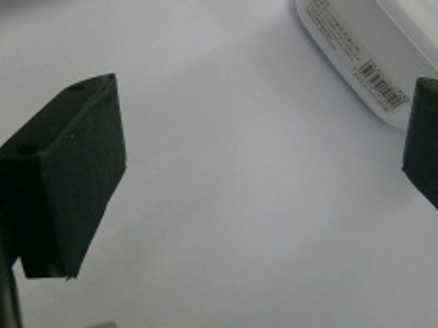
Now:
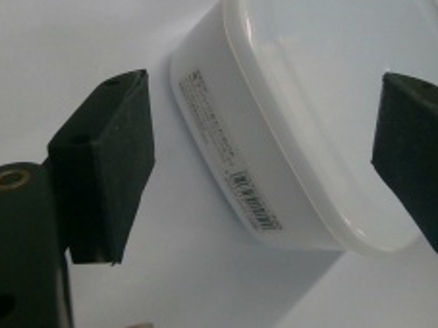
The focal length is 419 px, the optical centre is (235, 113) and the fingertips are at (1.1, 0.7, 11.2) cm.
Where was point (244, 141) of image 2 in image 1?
[366, 35]
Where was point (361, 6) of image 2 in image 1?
out of view
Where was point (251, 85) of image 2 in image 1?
out of view
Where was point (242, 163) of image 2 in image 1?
[367, 54]
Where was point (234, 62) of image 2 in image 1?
out of view
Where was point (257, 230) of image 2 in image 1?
[387, 110]
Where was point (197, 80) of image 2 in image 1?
out of view
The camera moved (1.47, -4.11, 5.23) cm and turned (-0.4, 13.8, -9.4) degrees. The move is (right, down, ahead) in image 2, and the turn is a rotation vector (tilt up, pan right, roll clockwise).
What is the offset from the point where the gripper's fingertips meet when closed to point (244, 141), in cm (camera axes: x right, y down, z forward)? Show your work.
Match in image 1: (366, 35)
Lens distortion: small
Without the rotation = (366, 35) rotated by (0.4, -13.8, 9.4) degrees = (272, 49)
Shift in y = 49 - 141 = -92 px
Pixels from centre = 49 - 113 = -64 px
Depth = (focal length × move down - pixels from centre × move ahead) / shift = (419 × (-4.11) - (-64) × 5.23) / (-92) = (-1722.09 - (-334.72)) / (-92) = -1387.37 / (-92) = 15.1 cm
Right of the camera = (x - centre x) × depth / focal length = (244 - 235) × 15.1 / 419 = 0.3 cm
Down from the camera = (y - centre y) × depth / focal length = (141 - 113) × 15.1 / 419 = 1.0 cm
From the fingertips = (right, down, depth) - fingertips = (0.3, 1.0, 15.1) - (1.1, 0.7, 11.2) = (-0.8, 0.3, 3.9) cm
Between the fingers? no
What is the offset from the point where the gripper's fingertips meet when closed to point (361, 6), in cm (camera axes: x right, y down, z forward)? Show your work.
Match in image 1: out of view, so can't triangulate
Estimated depth ≈ 16.7 cm
Right of the camera = (x - centre x) × depth / focal length = (361 - 235) × 16.7 / 419 = 5.0 cm
Down from the camera = (y - centre y) × depth / focal length = (6 - 113) × 16.7 / 419 = -4.3 cm
From the fingertips = (right, down, depth) - fingertips = (5.0, -4.3, 16.7) - (1.1, 0.7, 11.2) = (3.9, -5.0, 5.5) cm
Between the fingers? no
